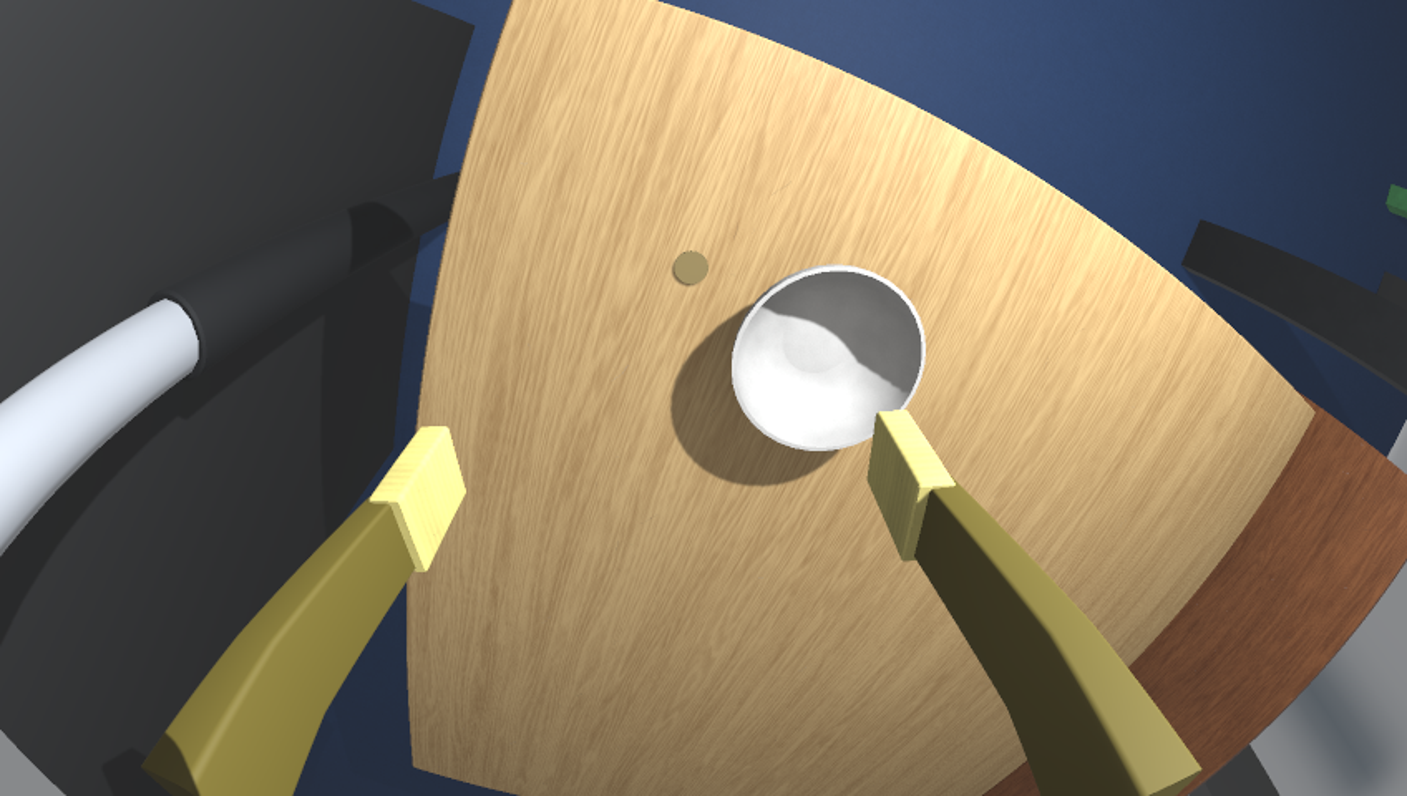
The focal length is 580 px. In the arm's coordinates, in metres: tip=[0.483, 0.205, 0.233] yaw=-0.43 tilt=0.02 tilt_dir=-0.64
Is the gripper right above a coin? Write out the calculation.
Coin: at (691, 267)
Spot straight below the gripper: (669, 237)
Error right in the picture ≈ 0.014 m
Error up in the picture ≈ -0.022 m
Picture right, in the arm's axes = (cos(yaw), sin(yaw)) = (cos(-0.43), sin(-0.43)) = (0.909, -0.417)
Picture up, in the arm's axes = (-sin(yaw), cos(yaw)) = (0.417, 0.909)
Move = error right * picture right + error up * picture up = 0.014 * (0.909, -0.417) + (-0.022) * (0.417, 0.909) = (0.004, -0.026) m
New position = tip + move = (0.483, 0.205) + (0.004, -0.026) = (0.487, 0.179) m
Distance to move = sqrt(0.004^2 + (-0.026)^2) = 0.026 m
Lined up (within 0.02 m)? 0.026 >= 0.02, so no
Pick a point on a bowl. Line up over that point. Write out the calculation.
Bowl: at (827, 357)
Spot straight below the gripper: (669, 237)
Error right in the picture ≈ 0.113 m
Error up in the picture ≈ -0.093 m
Picture right, in the arm's axes = (cos(yaw), sin(yaw)) = (cos(-0.43), sin(-0.43)) = (0.909, -0.417)
Picture up, in the arm's axes = (-sin(yaw), cos(yaw)) = (0.417, 0.909)
Move = error right * picture right + error up * picture up = 0.113 * (0.909, -0.417) + (-0.093) * (0.417, 0.909) = (0.064, -0.132) m
New position = tip + move = (0.483, 0.205) + (0.064, -0.132) = (0.547, 0.073) m
Distance to move = sqrt(0.064^2 + (-0.132)^2) = 0.147 m
Lined up before the move (within 0.02 m)? 0.147 >= 0.02, so no
